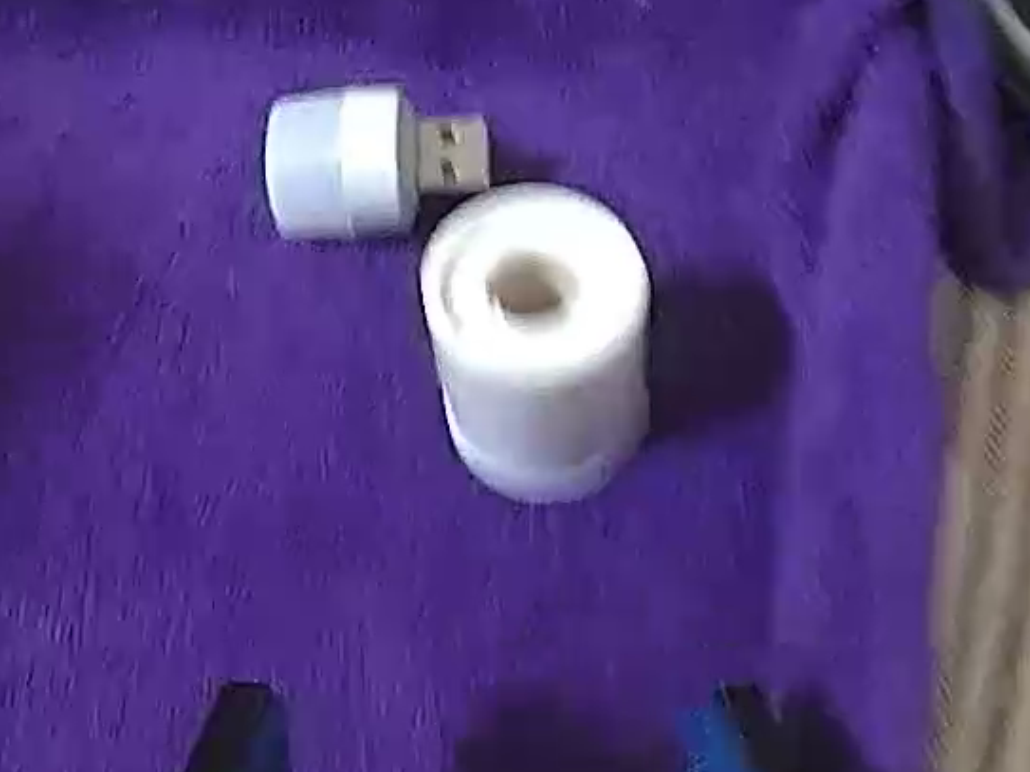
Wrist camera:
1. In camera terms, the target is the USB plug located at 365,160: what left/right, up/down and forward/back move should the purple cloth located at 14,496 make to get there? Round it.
Right 6 centimeters, up 5 centimeters, back 0 centimeters.
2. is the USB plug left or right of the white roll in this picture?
Left.
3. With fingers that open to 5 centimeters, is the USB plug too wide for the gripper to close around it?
Nope.
